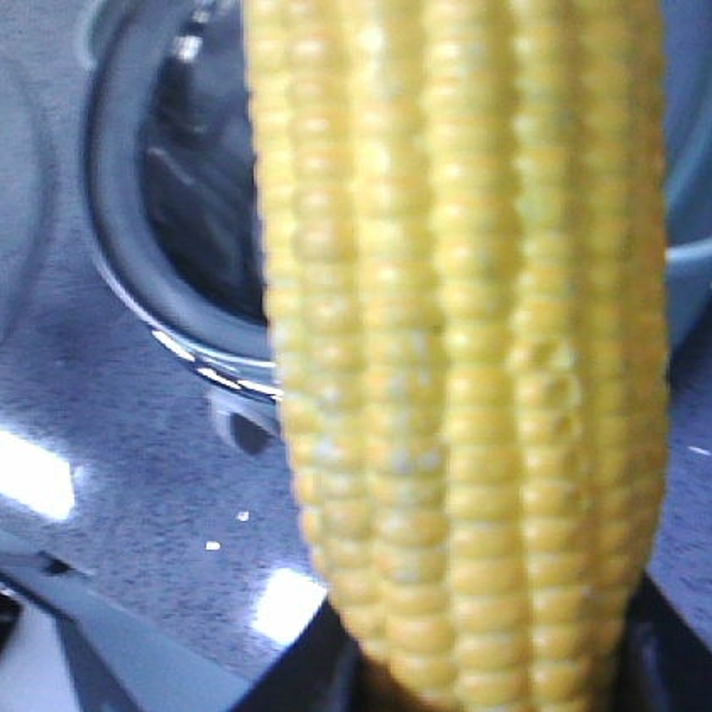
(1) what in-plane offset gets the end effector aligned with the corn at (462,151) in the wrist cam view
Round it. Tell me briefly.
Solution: That's 0cm to the left and 7cm up.
